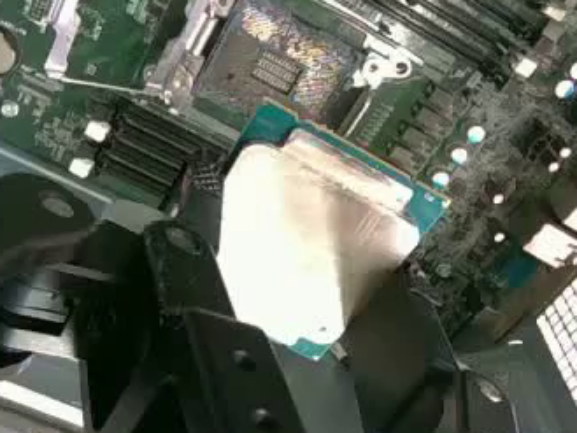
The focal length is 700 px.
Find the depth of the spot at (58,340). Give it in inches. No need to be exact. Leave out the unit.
4
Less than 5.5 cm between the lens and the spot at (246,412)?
No.
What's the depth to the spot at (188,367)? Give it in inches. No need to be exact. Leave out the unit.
3
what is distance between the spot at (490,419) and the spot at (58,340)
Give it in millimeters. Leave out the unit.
69
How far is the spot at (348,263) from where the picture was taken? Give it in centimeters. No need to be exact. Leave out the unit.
15
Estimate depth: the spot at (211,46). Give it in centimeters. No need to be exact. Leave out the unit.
31
